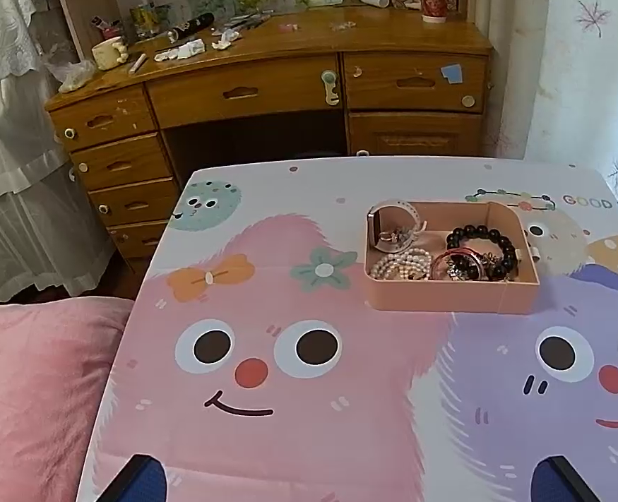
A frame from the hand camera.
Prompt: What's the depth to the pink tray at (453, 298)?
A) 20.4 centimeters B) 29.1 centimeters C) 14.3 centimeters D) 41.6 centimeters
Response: D

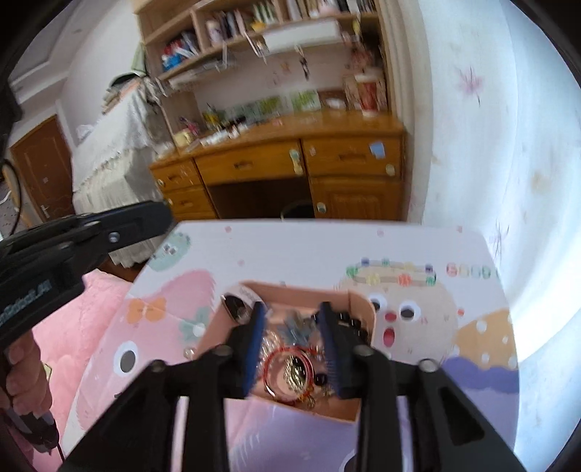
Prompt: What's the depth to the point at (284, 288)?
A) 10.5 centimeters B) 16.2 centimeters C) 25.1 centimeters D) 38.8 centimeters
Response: C

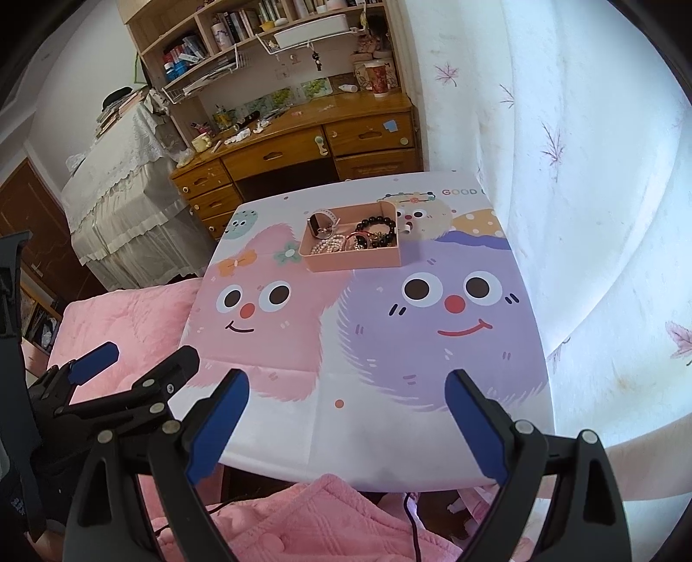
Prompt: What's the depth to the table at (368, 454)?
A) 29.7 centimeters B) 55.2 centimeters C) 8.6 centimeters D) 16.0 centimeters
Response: A

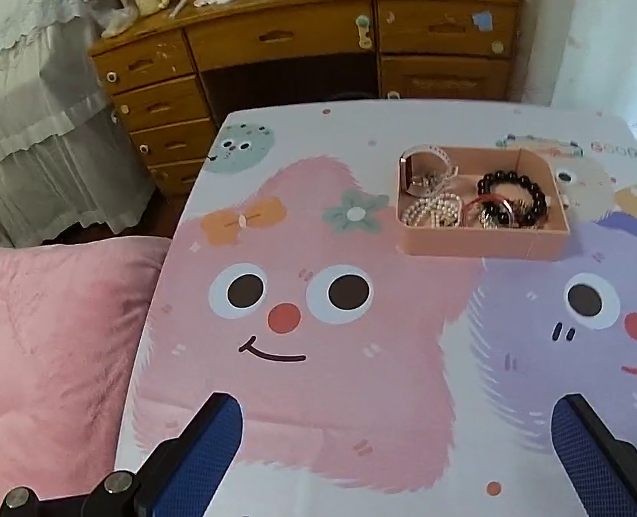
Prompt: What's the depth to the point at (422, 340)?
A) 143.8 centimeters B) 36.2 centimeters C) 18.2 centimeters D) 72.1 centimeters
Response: B

